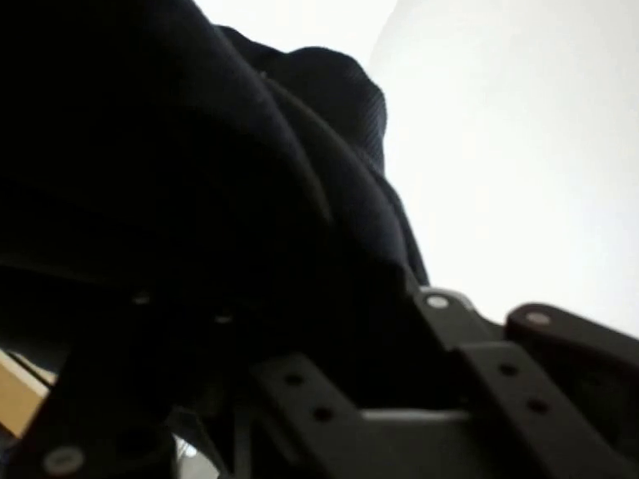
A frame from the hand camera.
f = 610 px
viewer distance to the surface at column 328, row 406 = 4 inches
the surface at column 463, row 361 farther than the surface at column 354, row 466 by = 1 inch
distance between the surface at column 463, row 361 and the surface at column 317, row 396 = 1 inch
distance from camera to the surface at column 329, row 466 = 3 inches
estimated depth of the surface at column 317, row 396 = 4 inches
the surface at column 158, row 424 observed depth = 4 inches
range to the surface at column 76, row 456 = 3 inches
